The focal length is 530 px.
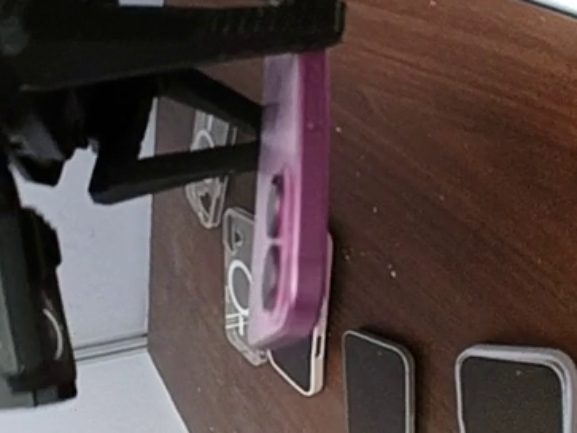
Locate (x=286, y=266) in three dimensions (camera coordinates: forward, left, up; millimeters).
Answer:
(113, 0, -11)

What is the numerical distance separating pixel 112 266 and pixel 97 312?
107mm

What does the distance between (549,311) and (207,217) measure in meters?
0.415

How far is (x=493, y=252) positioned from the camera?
276 mm

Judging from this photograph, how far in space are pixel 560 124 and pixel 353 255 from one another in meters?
0.186

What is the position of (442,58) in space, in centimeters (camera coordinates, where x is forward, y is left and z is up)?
(28.5, -8.8, 8.7)

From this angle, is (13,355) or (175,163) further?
(175,163)

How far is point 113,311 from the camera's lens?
93.1cm

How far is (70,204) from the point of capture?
776 millimetres

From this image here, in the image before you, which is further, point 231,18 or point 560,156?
point 560,156

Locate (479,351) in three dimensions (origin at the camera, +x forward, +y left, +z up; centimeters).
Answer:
(27.6, -10.5, -7.3)

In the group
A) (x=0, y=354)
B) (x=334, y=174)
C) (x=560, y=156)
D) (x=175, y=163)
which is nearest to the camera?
(x=0, y=354)

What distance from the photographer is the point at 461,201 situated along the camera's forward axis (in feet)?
0.956

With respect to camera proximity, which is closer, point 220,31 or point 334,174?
point 220,31

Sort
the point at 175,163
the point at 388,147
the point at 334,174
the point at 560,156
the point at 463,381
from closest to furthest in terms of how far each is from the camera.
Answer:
1. the point at 175,163
2. the point at 560,156
3. the point at 463,381
4. the point at 388,147
5. the point at 334,174

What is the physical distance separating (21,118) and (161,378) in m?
0.829

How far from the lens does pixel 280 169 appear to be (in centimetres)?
12.8

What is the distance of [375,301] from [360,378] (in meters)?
0.060

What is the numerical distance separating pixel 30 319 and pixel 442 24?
258 millimetres

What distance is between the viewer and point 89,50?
0.335 feet

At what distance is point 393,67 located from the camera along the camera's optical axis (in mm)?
320

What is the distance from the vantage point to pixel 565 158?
0.758 ft

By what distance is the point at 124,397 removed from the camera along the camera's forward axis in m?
0.872
